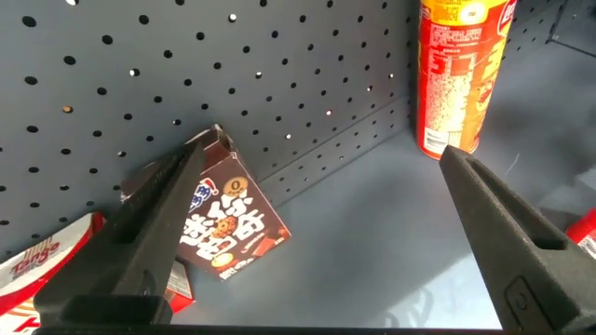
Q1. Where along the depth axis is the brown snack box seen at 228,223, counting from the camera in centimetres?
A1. Roughly 28.6 centimetres from the viewpoint.

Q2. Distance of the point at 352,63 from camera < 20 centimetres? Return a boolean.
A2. False

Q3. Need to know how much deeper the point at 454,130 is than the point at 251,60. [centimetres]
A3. I'd say 6.8 centimetres.

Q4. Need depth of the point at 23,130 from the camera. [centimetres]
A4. Around 20.2 centimetres.

